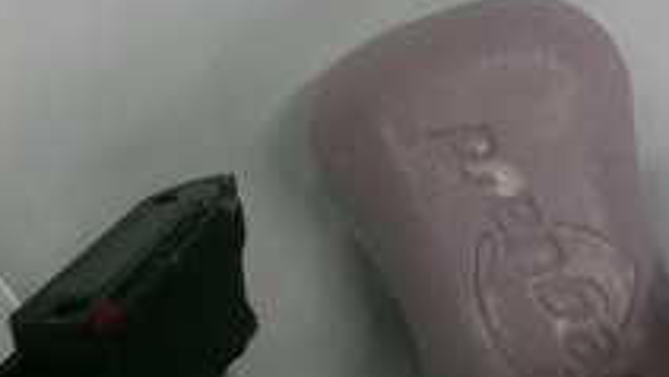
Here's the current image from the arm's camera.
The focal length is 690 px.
Operator: Give the range difference of the spot at pixel x=401, y=362 relative to the spot at pixel x=122, y=280.
Robot: Around 4.8 cm, I think.
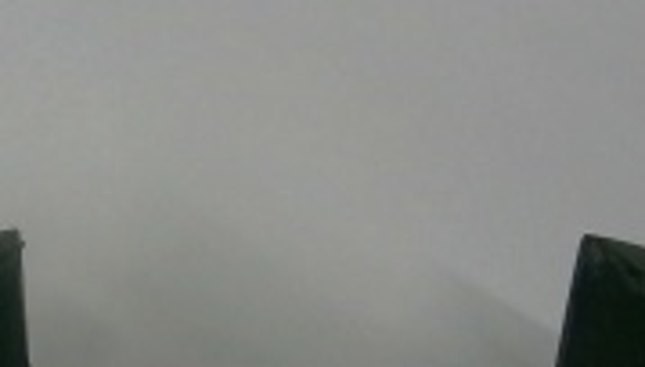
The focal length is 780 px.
Operator: Give the range difference of the spot at pixel x=434, y=52 relative to the spot at pixel x=376, y=318.
Robot: Around 4.9 cm, I think.
